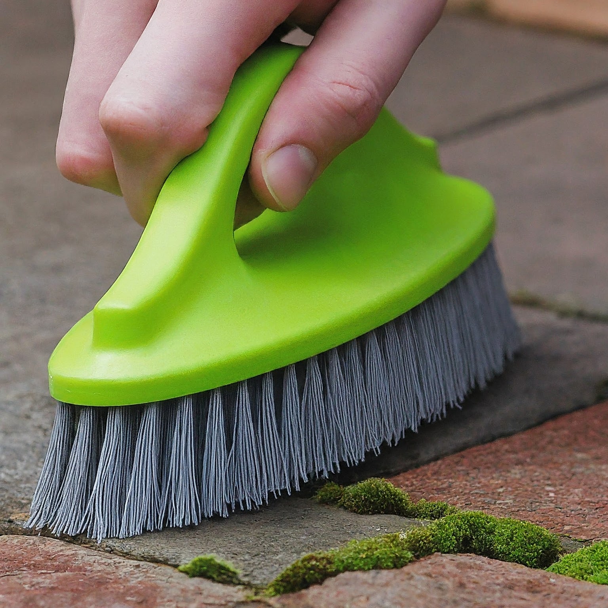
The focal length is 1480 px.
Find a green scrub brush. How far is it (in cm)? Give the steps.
Pixel: (271, 329)
Endpoints: (30, 519), (472, 183)
Apparent size = √((472 - 30)² + (519 - 183)²) = 555 px
Physical size ≈ 14.2 cm
Depth = focal length · physical size / apparent size = 1480 · 14.2 / 555 = 37.9 cm
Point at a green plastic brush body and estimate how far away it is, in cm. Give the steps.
Pixel: (270, 261)
Endpoints: (48, 370), (468, 182)
Apparent size = √((468 - 48)² + (370 - 182)²) = 460 px
Physical size ≈ 11.8 cm
Depth = focal length · physical size / apparent size = 1480 · 11.8 / 460 = 38.0 cm
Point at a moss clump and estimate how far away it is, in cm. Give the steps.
Pixel: (486, 538)
Endpoints: (407, 532), (560, 547)
Apparent size = √((560 - 407)² + (547 - 532)²) = 154 px
Physical size ≈ 3.6 cm
Depth = focal length · physical size / apparent size = 1480 · 3.6 / 154 = 34.6 cm
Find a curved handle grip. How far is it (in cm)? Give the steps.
Pixel: (192, 211)
Endpoints: (115, 345), (285, 46)
Apparent size = √((285 - 115)² + (345 - 46)²) = 344 px
Physical size ≈ 8.7 cm
Depth = focal length · physical size / apparent size = 1480 · 8.7 / 344 = 37.4 cm
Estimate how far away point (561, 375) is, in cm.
46.4
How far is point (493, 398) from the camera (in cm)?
44.7
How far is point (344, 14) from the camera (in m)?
0.399
